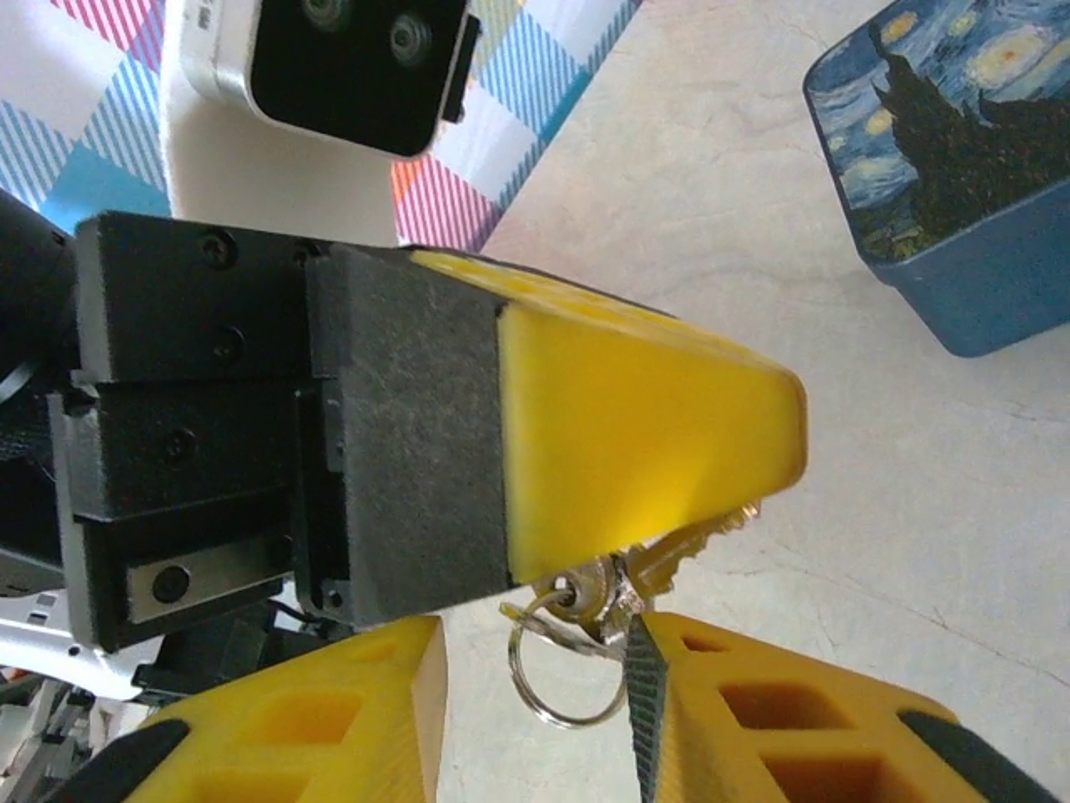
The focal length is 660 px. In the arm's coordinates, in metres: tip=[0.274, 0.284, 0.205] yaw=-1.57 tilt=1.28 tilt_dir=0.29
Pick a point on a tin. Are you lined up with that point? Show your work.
Tin: pixel (953, 151)
Spot straight below the gripper: (537, 651)
Gap right in the image ≈ 0.087 m
Gap up in the image ≈ 0.169 m
Image right, in the arm's axes = (cos(yaw), sin(yaw)) = (cos(-1.57), sin(-1.57)) = (0.001, -1.000)
Image up, in the arm's axes = (-sin(yaw), cos(yaw)) = (1.000, 0.001)
Move = gap right × image right + gap up × image up = 0.087 × (0.001, -1.000) + 0.169 × (1.000, 0.001) = (0.169, -0.087) m
New position = tip + move = (0.274, 0.284) + (0.169, -0.087) = (0.443, 0.197) m
Distance to move = √(0.169² + (-0.087)²) = 0.190 m
Lined up (within 0.02 m)? 0.190 ≥ 0.02, so no
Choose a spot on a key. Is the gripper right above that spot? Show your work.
Key: pixel (661, 566)
Spot straight below the gripper: (537, 651)
Gap right in the image ≈ 0.014 m
Gap up in the image ≈ 0.012 m
Image right, in the arm's axes = (cos(yaw), sin(yaw)) = (cos(-1.57), sin(-1.57)) = (0.001, -1.000)
Image up, in the arm's axes = (-sin(yaw), cos(yaw)) = (1.000, 0.001)
Move = gap right × image right + gap up × image up = 0.014 × (0.001, -1.000) + 0.012 × (1.000, 0.001) = (0.012, -0.014) m
New position = tip + move = (0.274, 0.284) + (0.012, -0.014) = (0.286, 0.270) m
Distance to move = √(0.012² + (-0.014)²) = 0.018 m
Lined up (within 0.02 m)? 0.018 < 0.02, so yes
